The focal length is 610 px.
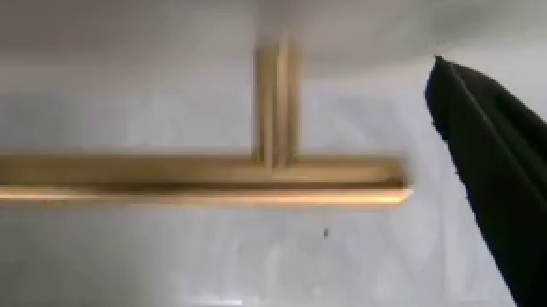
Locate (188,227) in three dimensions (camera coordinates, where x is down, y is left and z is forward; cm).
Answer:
(6.5, 7.6, 54.4)

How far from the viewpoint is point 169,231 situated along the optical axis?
1.773 ft

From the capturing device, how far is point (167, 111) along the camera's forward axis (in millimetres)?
536

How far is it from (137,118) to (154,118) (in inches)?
0.60

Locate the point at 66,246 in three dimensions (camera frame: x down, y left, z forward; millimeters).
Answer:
(83, 184, 532)

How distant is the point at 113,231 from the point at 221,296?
0.111m

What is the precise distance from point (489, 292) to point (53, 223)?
0.401 m

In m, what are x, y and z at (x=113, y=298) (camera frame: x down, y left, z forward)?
(0.129, 0.143, 0.543)

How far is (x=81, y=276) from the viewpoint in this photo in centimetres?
53.7

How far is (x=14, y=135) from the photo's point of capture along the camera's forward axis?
1.663ft

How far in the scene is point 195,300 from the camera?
0.550 meters

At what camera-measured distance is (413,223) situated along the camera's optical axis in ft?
1.920

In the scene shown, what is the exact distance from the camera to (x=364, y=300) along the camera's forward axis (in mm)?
581

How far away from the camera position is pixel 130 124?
0.540 meters

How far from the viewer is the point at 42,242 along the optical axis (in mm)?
528
